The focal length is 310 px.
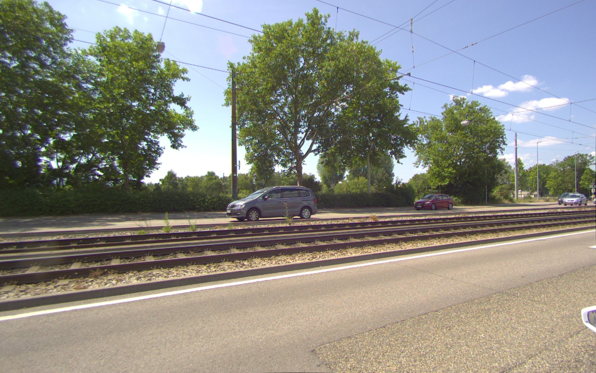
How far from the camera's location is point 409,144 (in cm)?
3161

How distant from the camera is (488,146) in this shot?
41096 mm

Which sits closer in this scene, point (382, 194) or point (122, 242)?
point (122, 242)

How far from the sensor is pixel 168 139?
2263 centimetres

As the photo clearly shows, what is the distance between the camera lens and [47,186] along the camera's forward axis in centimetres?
1983

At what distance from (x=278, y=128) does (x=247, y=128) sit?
3.31 meters

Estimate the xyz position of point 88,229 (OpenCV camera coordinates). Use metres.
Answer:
(-6.94, 1.29, 10.02)

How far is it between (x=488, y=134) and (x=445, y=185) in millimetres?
9531

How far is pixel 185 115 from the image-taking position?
2586 centimetres

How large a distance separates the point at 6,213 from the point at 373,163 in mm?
33499

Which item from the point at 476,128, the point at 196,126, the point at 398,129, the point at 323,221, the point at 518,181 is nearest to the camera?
the point at 323,221

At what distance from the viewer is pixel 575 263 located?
6.34 meters

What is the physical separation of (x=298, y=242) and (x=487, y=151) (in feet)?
144

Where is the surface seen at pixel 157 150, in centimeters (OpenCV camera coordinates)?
(-1126, -289, 2404)

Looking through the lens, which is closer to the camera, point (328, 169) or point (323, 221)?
point (323, 221)

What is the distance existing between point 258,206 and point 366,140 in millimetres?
24733

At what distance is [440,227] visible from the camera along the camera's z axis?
1229 cm

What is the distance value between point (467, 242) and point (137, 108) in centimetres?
2490

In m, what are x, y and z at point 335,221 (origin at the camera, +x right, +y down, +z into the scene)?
(1.57, 1.40, 13.67)

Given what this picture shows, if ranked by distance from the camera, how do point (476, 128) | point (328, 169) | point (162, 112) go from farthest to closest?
point (476, 128), point (328, 169), point (162, 112)

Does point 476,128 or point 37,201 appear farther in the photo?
point 476,128

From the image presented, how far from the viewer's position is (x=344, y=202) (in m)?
31.3

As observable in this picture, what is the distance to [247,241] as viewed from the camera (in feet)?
27.3
